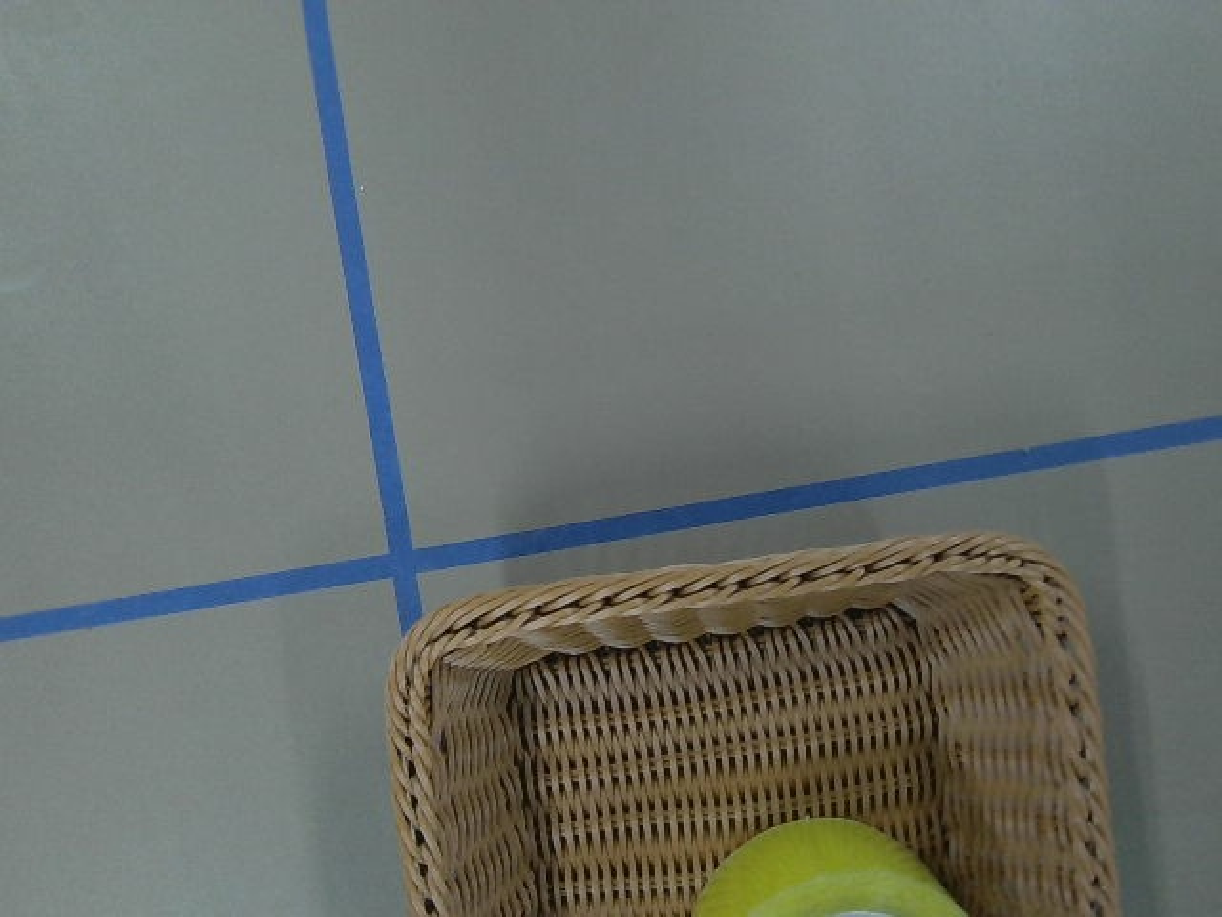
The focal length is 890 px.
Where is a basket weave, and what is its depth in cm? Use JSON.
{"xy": [600, 730], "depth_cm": 36.2}
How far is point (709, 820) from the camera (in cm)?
36.1
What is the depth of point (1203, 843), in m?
0.379
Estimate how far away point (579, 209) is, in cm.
37.9
